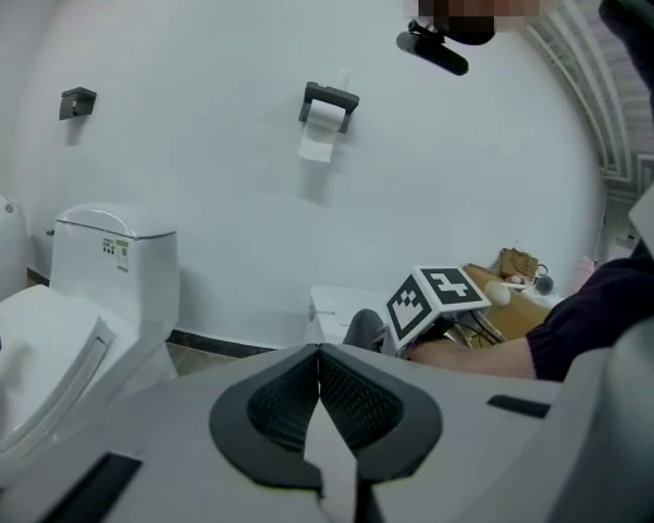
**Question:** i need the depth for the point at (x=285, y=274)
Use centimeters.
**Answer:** 71.8 cm.

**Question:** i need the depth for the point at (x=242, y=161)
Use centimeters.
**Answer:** 56.3 cm.

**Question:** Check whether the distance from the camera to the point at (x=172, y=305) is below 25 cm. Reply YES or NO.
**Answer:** NO.

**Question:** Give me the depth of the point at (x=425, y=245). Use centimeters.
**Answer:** 77.1 cm.

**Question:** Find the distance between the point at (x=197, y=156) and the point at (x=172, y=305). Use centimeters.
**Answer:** 50.4 cm.

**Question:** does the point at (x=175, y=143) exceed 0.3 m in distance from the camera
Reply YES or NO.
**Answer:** YES.

